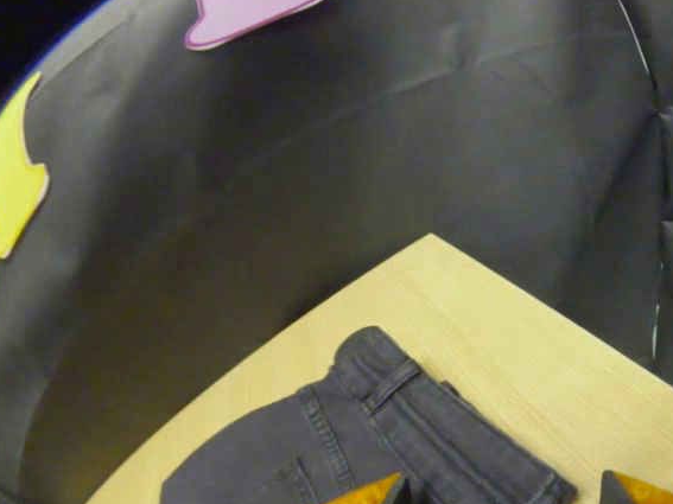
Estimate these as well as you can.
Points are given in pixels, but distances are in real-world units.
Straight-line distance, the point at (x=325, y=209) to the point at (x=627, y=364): 358 millimetres.
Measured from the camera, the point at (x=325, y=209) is 442 millimetres away.
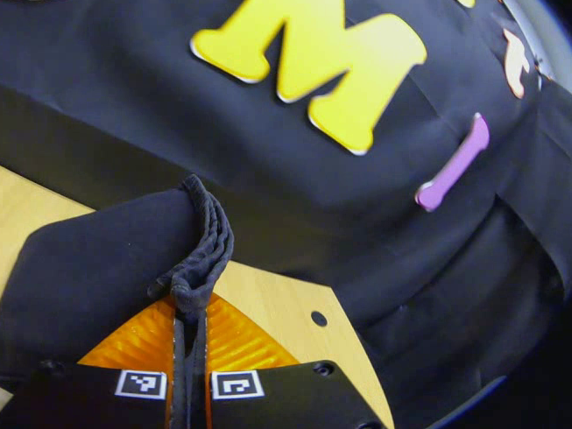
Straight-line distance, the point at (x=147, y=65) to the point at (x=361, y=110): 340 millimetres.
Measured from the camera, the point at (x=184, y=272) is 122 millimetres away.
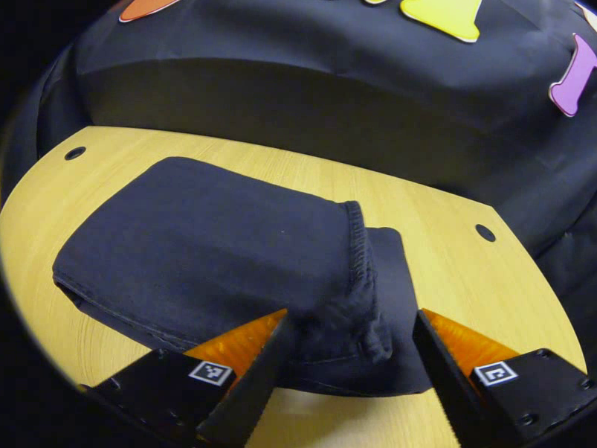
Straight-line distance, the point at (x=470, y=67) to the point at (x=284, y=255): 436 millimetres.
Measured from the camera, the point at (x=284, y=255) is 225 millimetres away.
